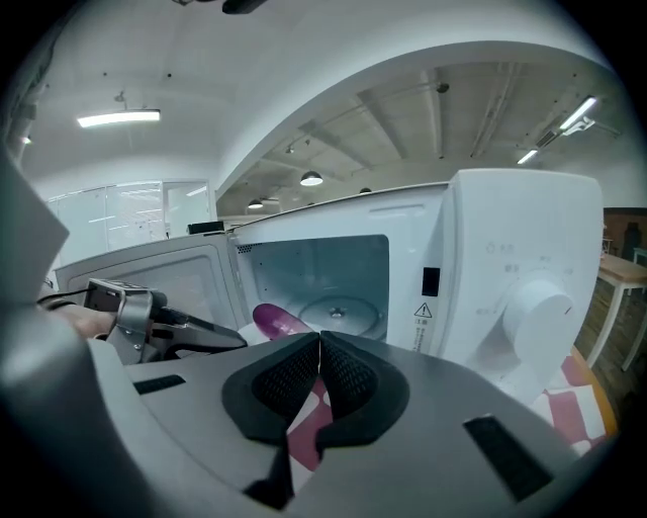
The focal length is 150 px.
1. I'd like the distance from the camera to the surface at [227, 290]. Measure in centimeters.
27.4 centimeters
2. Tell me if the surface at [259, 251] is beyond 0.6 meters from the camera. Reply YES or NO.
NO
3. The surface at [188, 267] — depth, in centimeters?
22.6 centimeters
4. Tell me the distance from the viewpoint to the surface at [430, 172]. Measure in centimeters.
375.6 centimeters
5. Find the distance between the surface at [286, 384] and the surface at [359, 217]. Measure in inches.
5.0 inches
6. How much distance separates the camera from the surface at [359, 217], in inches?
4.9 inches
